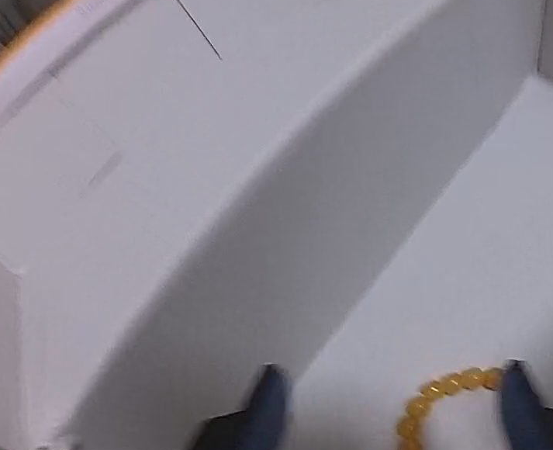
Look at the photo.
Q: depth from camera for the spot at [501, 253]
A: Approximately 23.1 cm.
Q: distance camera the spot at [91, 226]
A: Its depth is about 31.7 cm.
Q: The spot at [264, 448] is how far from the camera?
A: 9.6 cm.
